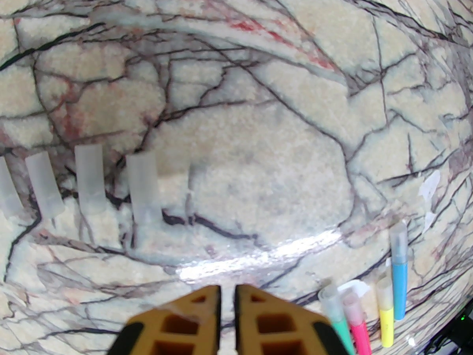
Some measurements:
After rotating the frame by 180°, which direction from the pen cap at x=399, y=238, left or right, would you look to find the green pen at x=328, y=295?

Right

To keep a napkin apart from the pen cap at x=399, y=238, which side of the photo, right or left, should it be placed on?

Left

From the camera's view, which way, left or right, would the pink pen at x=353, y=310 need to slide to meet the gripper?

Left

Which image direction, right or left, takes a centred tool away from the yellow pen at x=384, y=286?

Left

